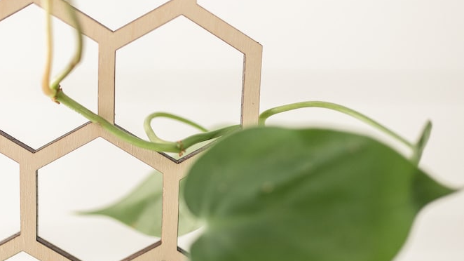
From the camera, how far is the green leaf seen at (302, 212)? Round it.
approximately 0.30 m
